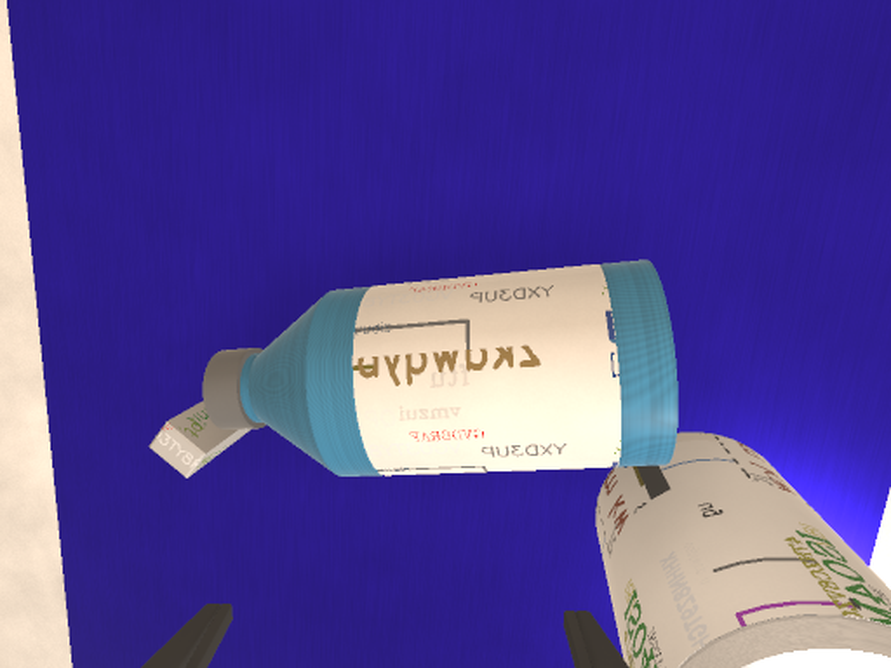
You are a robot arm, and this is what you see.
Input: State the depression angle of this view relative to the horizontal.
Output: Approximately 75°.
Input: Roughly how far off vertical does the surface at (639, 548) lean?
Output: Approximately 0°.
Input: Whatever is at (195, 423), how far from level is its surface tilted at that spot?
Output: Approximately 90°.
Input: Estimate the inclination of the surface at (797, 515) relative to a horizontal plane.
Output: Approximately 90°.
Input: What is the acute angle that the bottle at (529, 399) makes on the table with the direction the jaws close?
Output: Approximately 8°.
